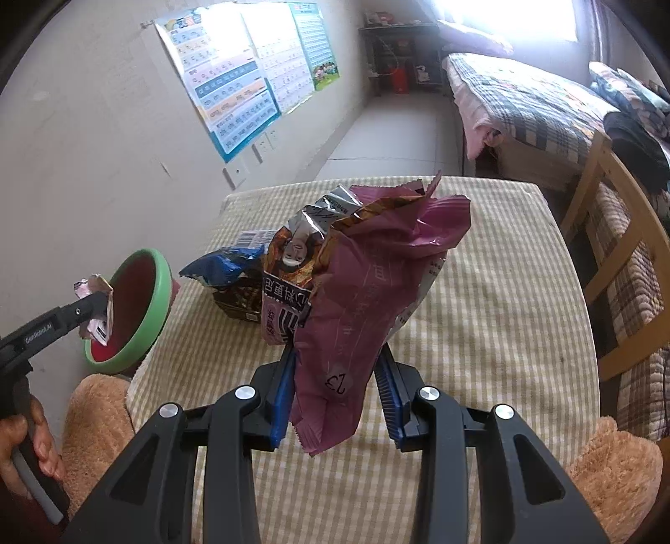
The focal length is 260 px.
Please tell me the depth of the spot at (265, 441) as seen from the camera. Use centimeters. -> The camera is 6.0 centimeters from the spot at (265, 441).
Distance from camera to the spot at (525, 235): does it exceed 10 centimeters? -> yes
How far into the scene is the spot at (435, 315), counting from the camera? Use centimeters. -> Somewhere near 23.1 centimeters.
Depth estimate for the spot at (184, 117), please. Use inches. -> The camera is 20.3 inches from the spot at (184, 117).
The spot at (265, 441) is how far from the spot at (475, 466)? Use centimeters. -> My estimate is 17.8 centimeters.
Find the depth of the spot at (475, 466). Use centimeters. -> The spot at (475, 466) sits about 13.8 centimeters away.
